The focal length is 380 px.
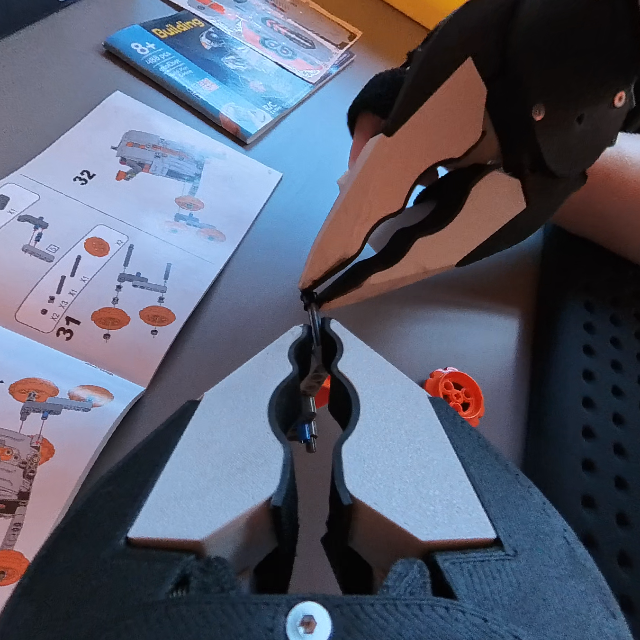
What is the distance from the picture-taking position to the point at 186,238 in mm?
235

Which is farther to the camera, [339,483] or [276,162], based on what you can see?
[276,162]

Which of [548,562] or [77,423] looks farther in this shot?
[77,423]

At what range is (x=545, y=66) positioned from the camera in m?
0.154

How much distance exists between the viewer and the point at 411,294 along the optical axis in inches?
10.59

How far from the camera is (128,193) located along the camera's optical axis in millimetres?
240

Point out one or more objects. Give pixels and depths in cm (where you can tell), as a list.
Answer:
- small building-brick assembly (310, 390)
- thin black axle (314, 311)
- open instruction booklet (62, 250): 20.4 cm

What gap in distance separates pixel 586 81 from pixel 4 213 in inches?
10.79

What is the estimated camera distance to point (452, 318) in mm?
269

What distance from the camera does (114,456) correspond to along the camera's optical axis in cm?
16.7

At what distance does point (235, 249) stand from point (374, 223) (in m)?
0.117

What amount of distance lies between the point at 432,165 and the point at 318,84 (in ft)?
0.823

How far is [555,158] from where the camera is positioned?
16.7cm

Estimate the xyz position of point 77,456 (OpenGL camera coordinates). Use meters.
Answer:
(-0.098, -0.056, -0.149)

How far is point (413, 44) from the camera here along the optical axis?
452 millimetres

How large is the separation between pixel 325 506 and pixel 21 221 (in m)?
0.215

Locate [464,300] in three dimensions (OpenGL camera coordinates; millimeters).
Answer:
(105, 13, -281)
